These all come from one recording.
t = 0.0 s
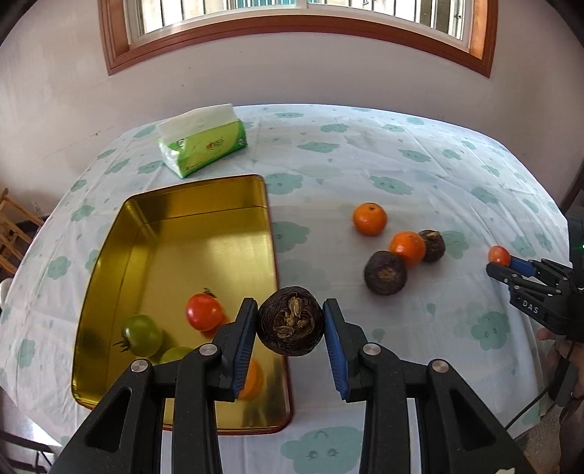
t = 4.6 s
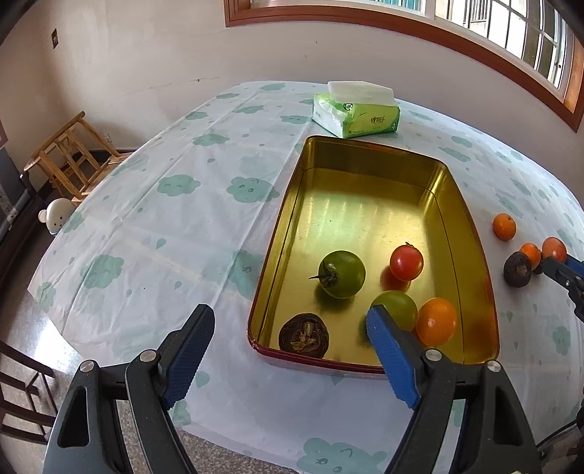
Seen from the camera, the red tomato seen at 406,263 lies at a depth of 17.7 centimetres.
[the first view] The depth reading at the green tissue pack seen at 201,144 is 32.6 centimetres.
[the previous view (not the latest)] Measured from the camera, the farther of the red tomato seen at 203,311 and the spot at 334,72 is the spot at 334,72.
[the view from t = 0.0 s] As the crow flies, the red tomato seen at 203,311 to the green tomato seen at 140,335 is 5.9 centimetres.
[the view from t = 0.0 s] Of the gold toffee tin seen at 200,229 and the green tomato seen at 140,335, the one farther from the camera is the gold toffee tin.
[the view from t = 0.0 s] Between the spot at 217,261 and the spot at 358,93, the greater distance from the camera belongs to the spot at 358,93.
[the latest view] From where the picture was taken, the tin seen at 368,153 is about 26.0 centimetres away.
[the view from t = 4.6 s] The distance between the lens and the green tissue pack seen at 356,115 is 32.6 centimetres.
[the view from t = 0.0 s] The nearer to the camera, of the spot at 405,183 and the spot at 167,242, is the spot at 167,242.
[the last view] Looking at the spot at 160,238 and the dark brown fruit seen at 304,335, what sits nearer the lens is the dark brown fruit seen at 304,335.
